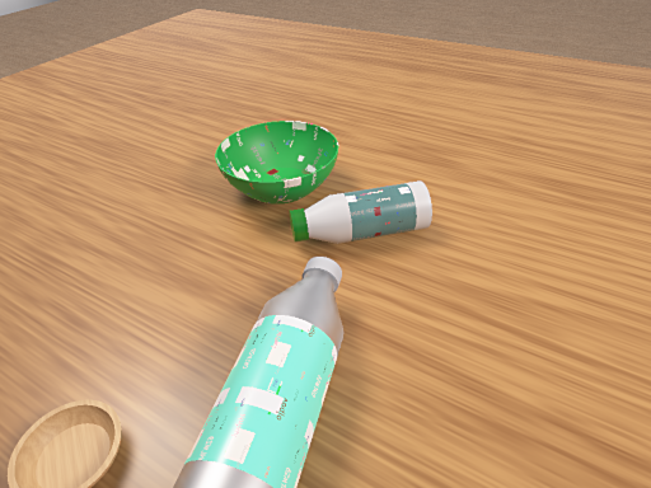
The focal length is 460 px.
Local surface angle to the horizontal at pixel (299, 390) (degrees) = 43°
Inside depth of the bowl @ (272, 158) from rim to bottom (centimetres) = 5 centimetres
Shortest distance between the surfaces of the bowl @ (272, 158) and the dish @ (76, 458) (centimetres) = 23 centimetres
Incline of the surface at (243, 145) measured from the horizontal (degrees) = 65°
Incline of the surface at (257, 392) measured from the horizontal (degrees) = 0°
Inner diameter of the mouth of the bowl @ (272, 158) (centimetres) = 13 centimetres
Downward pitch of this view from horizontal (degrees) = 41°
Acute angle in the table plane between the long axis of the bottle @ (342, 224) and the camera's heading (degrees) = 80°
